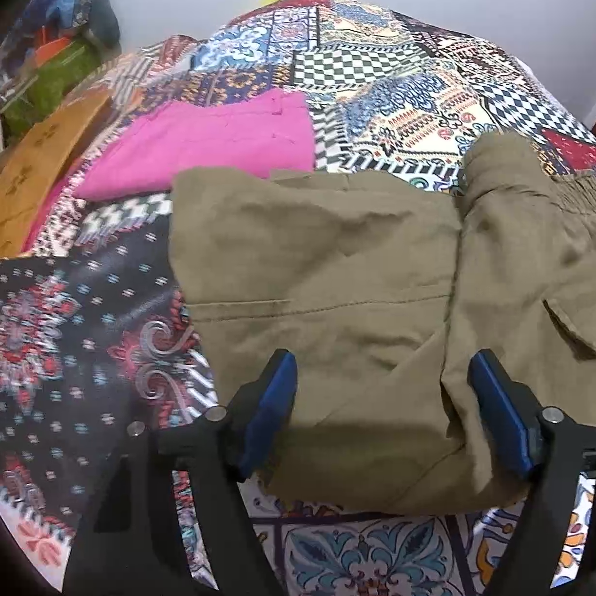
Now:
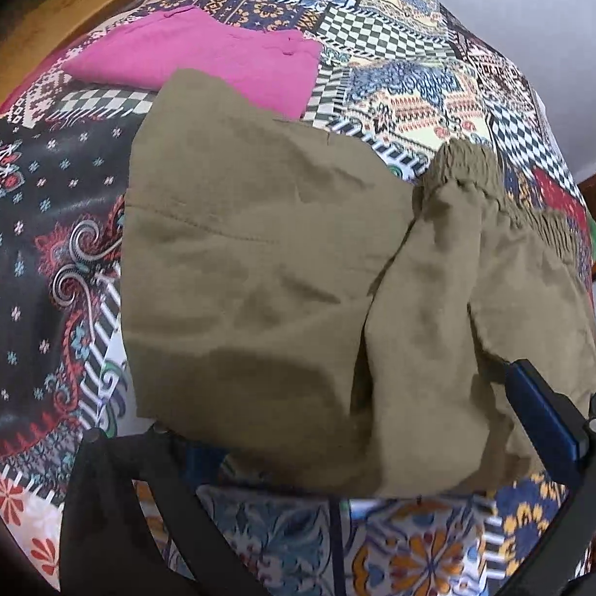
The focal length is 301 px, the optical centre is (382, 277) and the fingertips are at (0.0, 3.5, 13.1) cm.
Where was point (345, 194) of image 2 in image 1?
[385, 234]
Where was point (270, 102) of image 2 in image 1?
[281, 162]
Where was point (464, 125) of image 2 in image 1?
[463, 118]
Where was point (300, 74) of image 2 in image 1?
[297, 128]
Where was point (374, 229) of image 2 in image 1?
[426, 255]
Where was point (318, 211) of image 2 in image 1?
[366, 260]
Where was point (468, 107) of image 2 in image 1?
[460, 100]
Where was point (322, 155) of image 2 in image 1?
[348, 206]
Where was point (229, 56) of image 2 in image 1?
[224, 135]
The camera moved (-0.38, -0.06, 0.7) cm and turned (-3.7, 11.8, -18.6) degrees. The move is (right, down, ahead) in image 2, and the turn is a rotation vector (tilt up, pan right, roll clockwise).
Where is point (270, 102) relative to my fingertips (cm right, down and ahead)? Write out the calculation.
Match in image 1: (281, 162)
Lens distortion: too large to triangulate
Estimated depth ≈ 18.9 cm
Right of the camera ≈ -8.5 cm
Down from the camera ≈ -13.4 cm
Offset = (right, down, depth) - fingertips = (-8.5, -13.4, 18.9) - (0.0, 3.5, 13.1) = (-8.5, -16.9, 5.8) cm
Between the fingers? no
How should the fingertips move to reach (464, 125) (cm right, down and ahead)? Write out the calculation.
Match in image 1: (463, 118)
Lens distortion: too large to triangulate
Estimated depth ≈ 24.4 cm
Right of the camera ≈ 7.6 cm
Down from the camera ≈ -14.0 cm
Offset = (right, down, depth) - fingertips = (7.6, -14.0, 24.4) - (0.0, 3.5, 13.1) = (7.6, -17.5, 11.3) cm
Between the fingers? no
